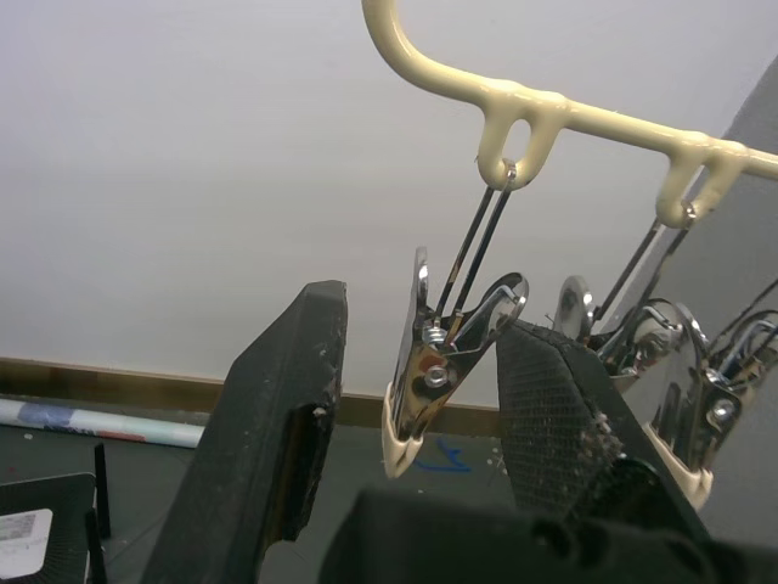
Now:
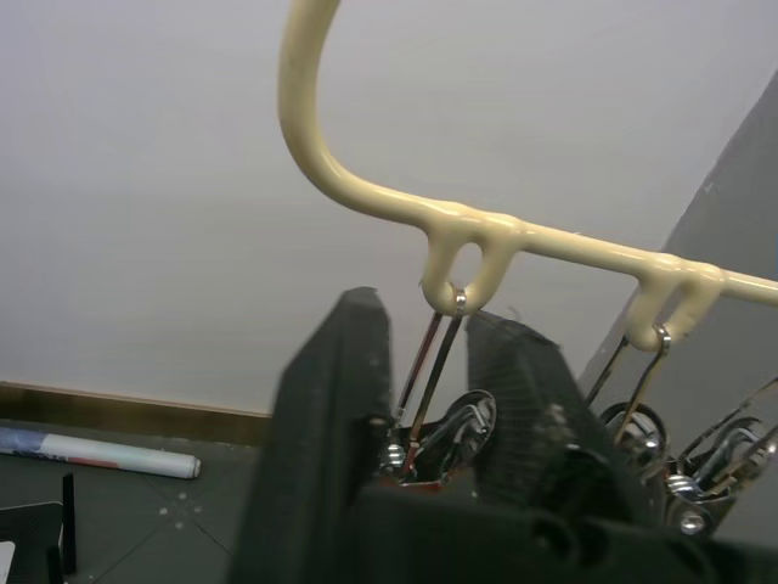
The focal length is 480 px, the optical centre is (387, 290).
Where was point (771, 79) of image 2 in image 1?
out of view
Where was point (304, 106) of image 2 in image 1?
moved
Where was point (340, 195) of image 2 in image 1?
moved
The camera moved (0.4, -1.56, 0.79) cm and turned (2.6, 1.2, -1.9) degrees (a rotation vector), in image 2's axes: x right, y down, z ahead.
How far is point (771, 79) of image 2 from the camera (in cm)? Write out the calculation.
In image 1: out of view, so can't triangulate
Estimated depth ≈ 73.9 cm
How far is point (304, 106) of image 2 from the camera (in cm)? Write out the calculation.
In image 1: it moved, so can't triangulate
Estimated depth ≈ 11.1 cm
